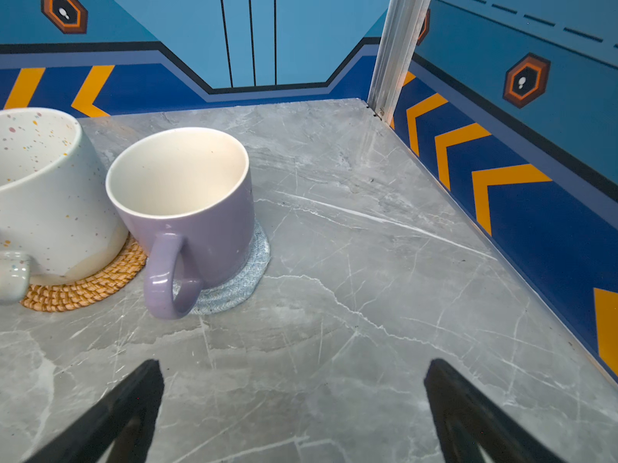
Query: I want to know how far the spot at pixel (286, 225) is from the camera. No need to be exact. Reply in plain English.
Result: The spot at pixel (286, 225) has a depth from the camera of 10 in.
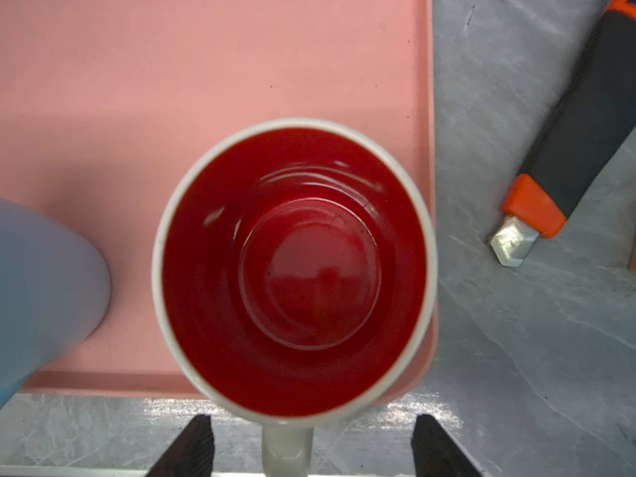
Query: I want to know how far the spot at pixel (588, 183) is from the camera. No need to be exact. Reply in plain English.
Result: The spot at pixel (588, 183) has a depth from the camera of 6 in.
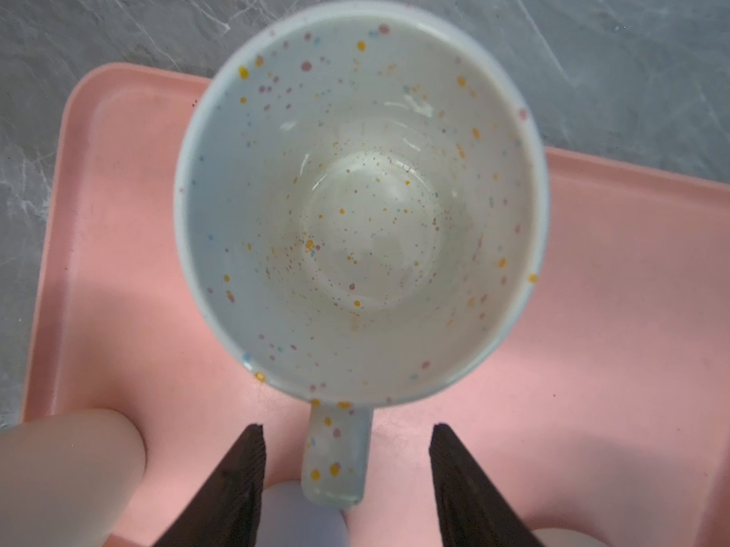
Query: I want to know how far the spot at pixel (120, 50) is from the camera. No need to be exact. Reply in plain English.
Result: The spot at pixel (120, 50) has a depth from the camera of 7 in.
